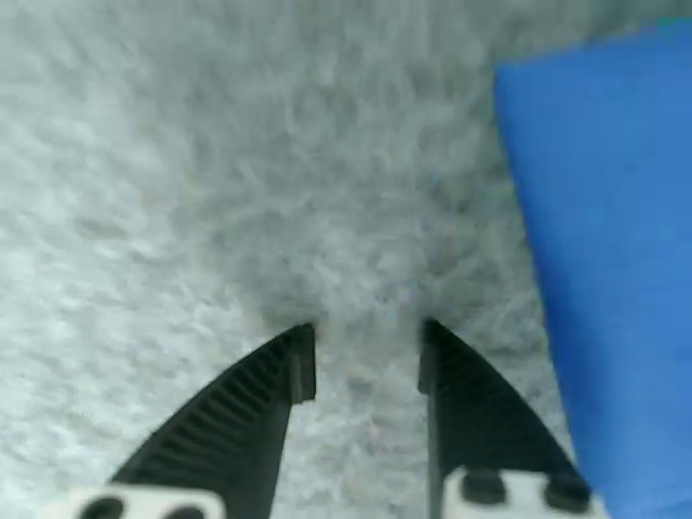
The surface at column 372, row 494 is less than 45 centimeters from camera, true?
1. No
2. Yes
2
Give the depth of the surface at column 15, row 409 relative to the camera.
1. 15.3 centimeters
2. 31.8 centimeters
1
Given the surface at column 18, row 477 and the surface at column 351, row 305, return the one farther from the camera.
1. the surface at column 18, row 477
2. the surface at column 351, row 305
1
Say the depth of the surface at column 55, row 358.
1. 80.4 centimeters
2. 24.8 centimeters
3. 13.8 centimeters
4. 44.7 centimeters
3
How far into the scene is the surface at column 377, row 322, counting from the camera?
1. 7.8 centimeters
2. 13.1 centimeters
2
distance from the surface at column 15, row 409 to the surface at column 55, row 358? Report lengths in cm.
3.2 centimeters
